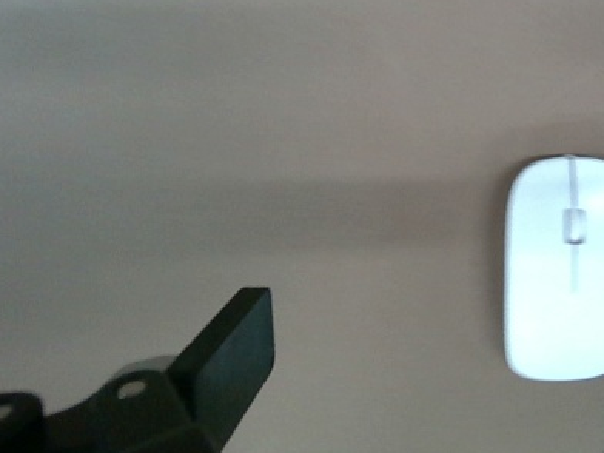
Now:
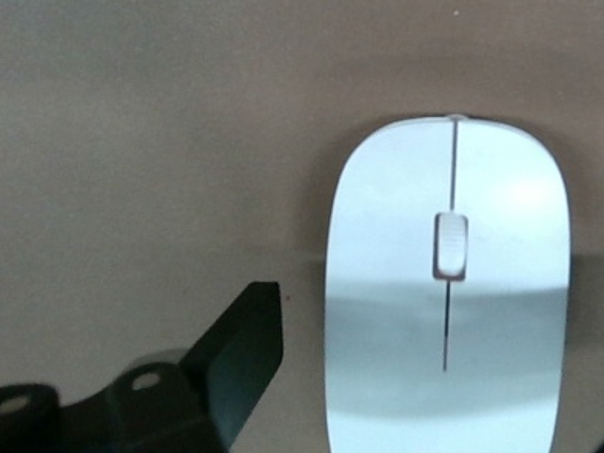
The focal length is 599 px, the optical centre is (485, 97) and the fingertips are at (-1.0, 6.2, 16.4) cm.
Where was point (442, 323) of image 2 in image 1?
[569, 268]
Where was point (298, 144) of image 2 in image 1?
[481, 174]
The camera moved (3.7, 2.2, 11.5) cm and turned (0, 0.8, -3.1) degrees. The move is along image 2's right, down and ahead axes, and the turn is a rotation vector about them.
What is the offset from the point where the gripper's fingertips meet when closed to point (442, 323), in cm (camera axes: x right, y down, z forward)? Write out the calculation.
Match in image 1: (569, 268)
Lens distortion: small
With the camera's turn undone = (569, 268) rotated by (0, -0.8, 3.1) degrees = (551, 272)
Shift in x = 551 - 442 = 109 px
Pixels from centre = 551 - 485 = 66 px
Depth = (focal length * move right - pixels from centre * move ahead) / shift = (599 * 3.7 - 66 * 11.5) / 109 = (2216.3 - 759) / 109 = 1457.3 / 109 = 13.4 cm
Right of the camera = (x - centre x) * depth / focal length = (442 - 485) * 13.4 / 599 = -1.0 cm
Down from the camera = (y - centre y) * depth / focal length = (323 - 97) * 13.4 / 599 = 5.1 cm
Offset = (right, down, depth) - fingertips = (-1.0, 5.1, 13.4) - (-1.0, 6.2, 16.4) = (0.0, -1.1, -3.0) cm
Would closing now pinch that exact spot? maybe
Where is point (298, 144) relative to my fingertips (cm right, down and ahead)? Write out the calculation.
Match in image 1: (481, 174)
Lens distortion: small
With the camera's turn undone = (481, 174) rotated by (0, -0.8, 3.1) degrees = (468, 173)
Shift in x = 468 - 298 = 170 px
Pixels from centre = 468 - 485 = -17 px
Depth = (focal length * move right - pixels from centre * move ahead) / shift = (599 * 3.7 - (-17) * 11.5) / 170 = (2216.3 - (-195.5)) / 170 = 2411.8 / 170 = 14.2 cm
Right of the camera = (x - centre x) * depth / focal length = (298 - 485) * 14.2 / 599 = -4.4 cm
Down from the camera = (y - centre y) * depth / focal length = (144 - 97) * 14.2 / 599 = 1.1 cm
Offset = (right, down, depth) - fingertips = (-4.4, 1.1, 14.2) - (-1.0, 6.2, 16.4) = (-3.4, -5.1, -2.2) cm
Would closing now pinch that exact spot? no
